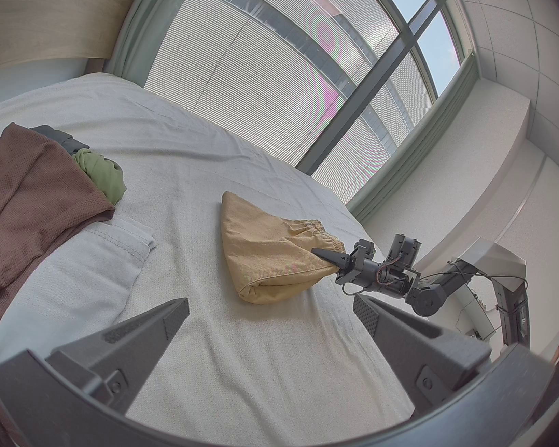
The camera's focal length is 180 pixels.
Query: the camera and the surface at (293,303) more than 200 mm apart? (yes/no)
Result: Yes.
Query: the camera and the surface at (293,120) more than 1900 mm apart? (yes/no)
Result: No.
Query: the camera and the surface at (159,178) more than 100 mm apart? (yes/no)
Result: Yes.
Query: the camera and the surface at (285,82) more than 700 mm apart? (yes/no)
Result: Yes.
